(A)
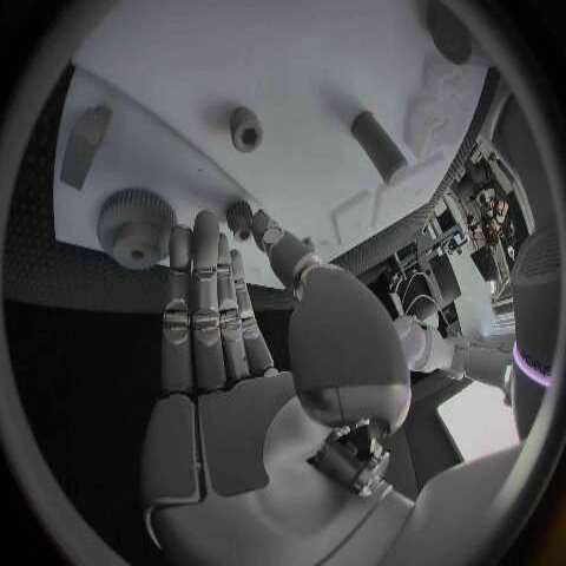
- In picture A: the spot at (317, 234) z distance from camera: 21.2 centimetres
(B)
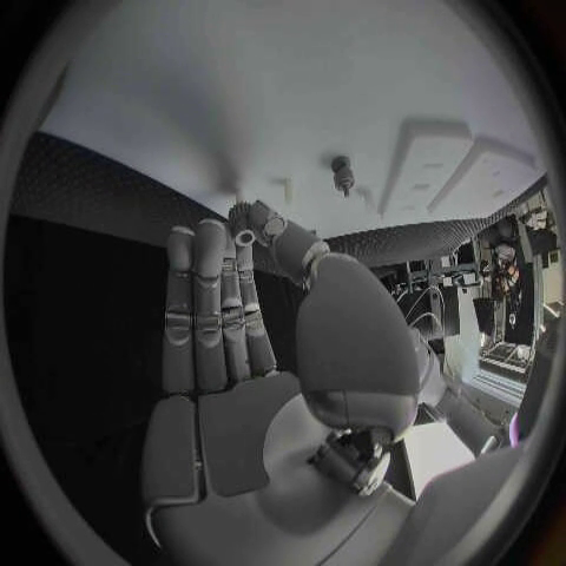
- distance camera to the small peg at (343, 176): 9.2 centimetres
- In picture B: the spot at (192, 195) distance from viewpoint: 11.5 centimetres
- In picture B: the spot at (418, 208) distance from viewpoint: 13.8 centimetres
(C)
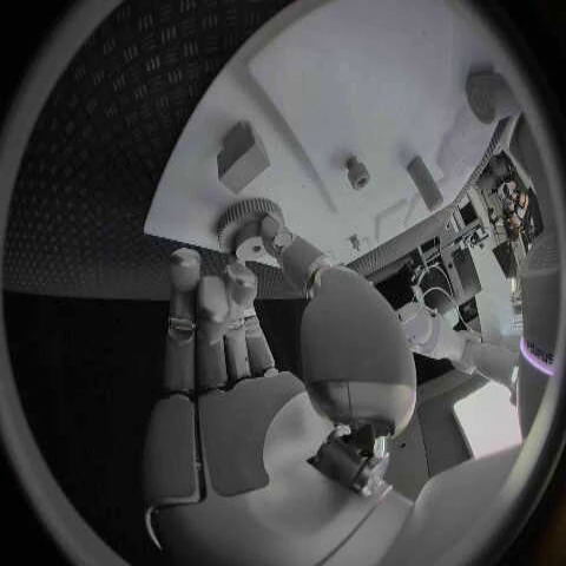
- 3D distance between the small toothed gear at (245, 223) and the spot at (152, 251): 9.9 centimetres
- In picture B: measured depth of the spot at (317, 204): 15.2 centimetres
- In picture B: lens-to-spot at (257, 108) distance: 6.0 centimetres
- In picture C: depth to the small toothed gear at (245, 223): 12.1 centimetres
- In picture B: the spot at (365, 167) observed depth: 9.9 centimetres
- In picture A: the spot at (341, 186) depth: 13.3 centimetres
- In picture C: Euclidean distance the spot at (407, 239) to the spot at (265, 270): 43.6 centimetres
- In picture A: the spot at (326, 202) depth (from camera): 15.0 centimetres
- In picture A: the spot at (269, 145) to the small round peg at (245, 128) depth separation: 2.3 centimetres
